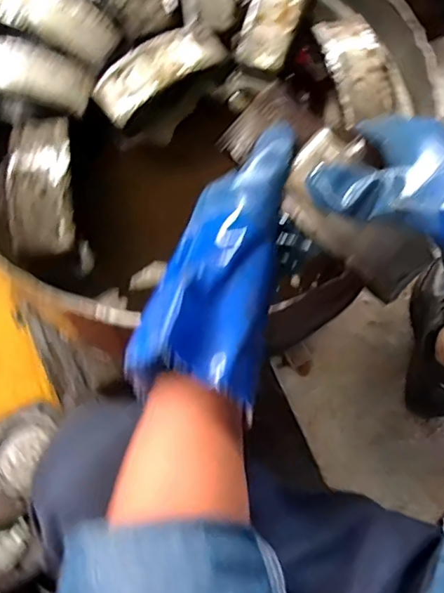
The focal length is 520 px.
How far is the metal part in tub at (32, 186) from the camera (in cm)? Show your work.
Edge pixels: (31, 119), (39, 255)
Physical size ≈ 14.4 cm
Apparent size = √((39 − 31)² + (255 − 119)²) = 136 px
Distance = focal length × physical size / apparent size = 520 × 14.4 / 136 = 55.1 cm
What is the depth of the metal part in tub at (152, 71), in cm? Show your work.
Edge pixels: (100, 107), (212, 32)
Physical size ≈ 15.9 cm
Apparent size = √((212 − 100)² + (107 − 32)²) = 135 px
Distance = focal length × physical size / apparent size = 520 × 15.9 / 135 = 61.2 cm
